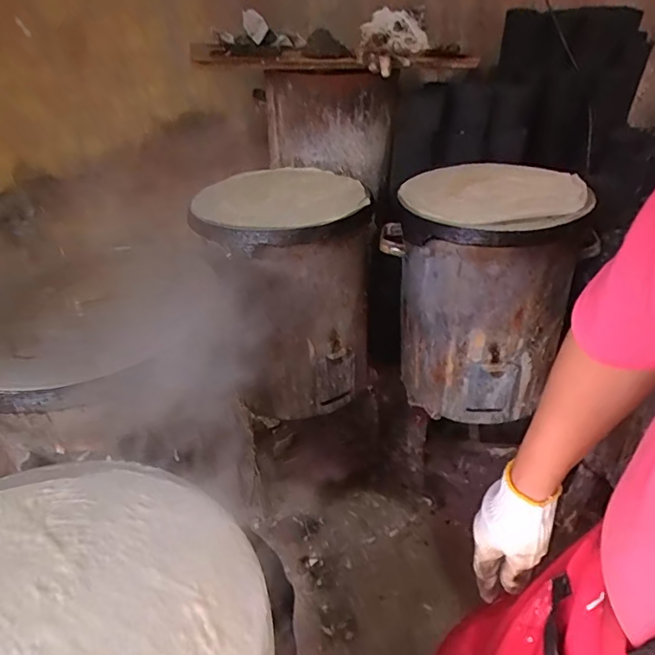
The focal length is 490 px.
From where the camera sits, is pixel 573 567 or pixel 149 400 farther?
pixel 149 400

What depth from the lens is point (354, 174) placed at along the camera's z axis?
142.8 cm

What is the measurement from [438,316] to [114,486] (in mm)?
771

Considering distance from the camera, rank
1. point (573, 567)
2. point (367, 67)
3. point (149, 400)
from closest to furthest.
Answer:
point (573, 567)
point (149, 400)
point (367, 67)

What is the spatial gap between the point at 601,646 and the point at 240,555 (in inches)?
11.56

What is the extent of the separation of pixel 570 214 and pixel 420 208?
282 millimetres

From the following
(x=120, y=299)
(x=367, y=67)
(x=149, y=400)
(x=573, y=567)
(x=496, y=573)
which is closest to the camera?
(x=573, y=567)

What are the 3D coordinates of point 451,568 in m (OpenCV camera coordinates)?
(0.307, 0.596, 1.215)

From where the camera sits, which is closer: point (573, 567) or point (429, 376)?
point (573, 567)

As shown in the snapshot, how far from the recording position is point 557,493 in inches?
18.08

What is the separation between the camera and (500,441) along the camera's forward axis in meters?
1.384

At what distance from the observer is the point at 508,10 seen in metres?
2.253

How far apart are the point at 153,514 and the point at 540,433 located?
356mm

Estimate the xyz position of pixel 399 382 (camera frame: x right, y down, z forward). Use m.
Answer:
(0.240, 0.183, 1.643)

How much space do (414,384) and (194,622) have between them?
927mm

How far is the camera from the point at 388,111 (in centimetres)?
140.6

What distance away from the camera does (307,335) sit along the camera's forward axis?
3.625 ft

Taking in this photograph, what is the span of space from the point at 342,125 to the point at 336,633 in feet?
4.191

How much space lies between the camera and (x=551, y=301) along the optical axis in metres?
1.051

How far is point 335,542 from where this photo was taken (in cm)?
129.7

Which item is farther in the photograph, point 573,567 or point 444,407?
point 444,407

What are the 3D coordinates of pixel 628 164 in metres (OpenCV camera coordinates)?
(1.237, -0.669, 2.017)

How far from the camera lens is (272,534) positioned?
133.1cm
